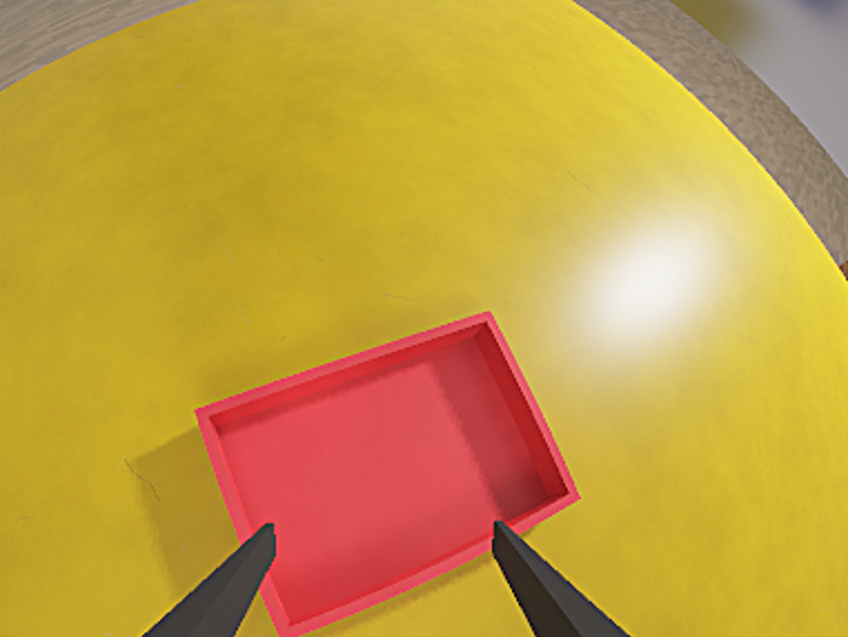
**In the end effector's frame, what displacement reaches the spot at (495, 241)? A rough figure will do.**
From the current fingertip position, the spot at (495, 241) is reached by moving 7 centimeters right, 14 centimeters up and 15 centimeters forward.

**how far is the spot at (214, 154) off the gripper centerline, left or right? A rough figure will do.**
Taken left-right from the claw, the spot at (214, 154) is located 12 centimeters left.

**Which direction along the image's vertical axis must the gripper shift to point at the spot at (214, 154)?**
From the wrist cam's viewpoint, getting the tool on the spot at (214, 154) means going up.

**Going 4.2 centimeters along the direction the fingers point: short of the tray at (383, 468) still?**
yes

